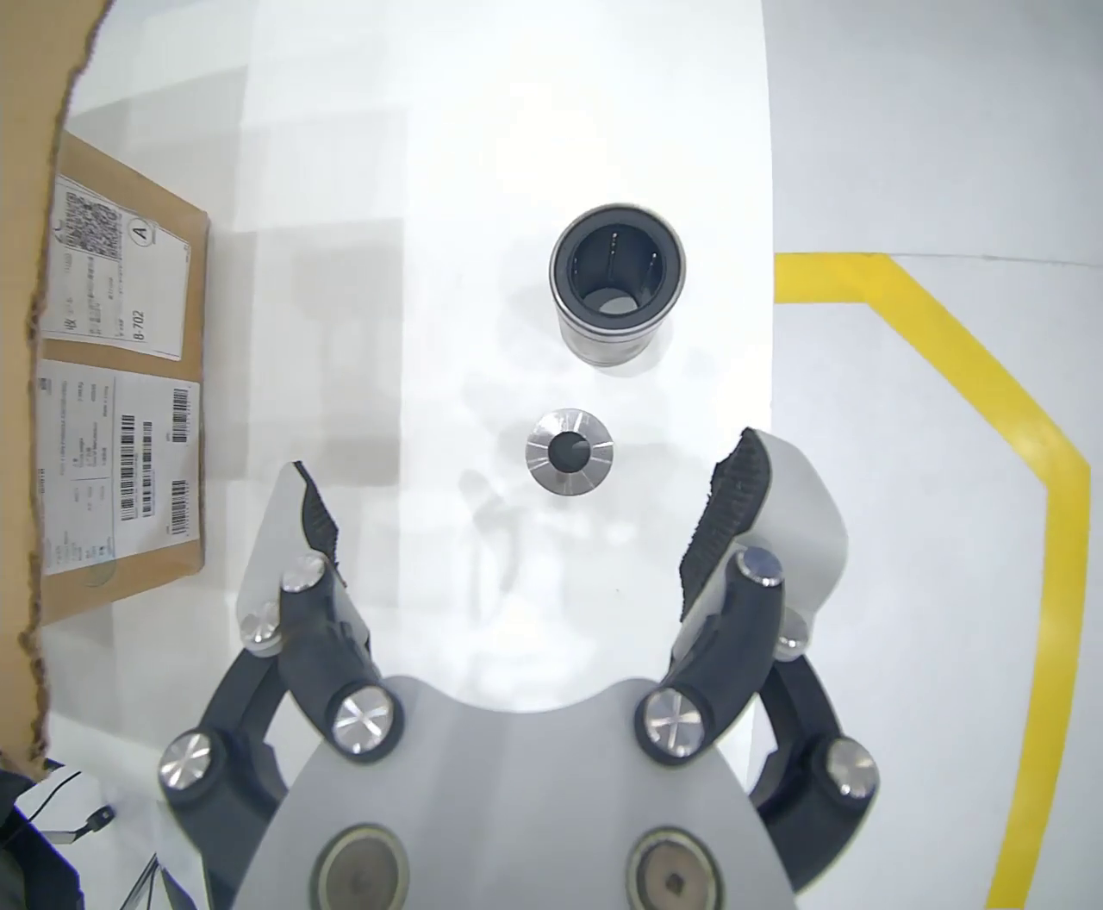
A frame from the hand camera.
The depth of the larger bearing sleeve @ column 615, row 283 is 21.3 cm.
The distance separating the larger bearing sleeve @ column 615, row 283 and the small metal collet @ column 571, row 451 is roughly 9.8 cm.
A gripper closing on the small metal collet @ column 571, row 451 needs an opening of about 3.7 cm.
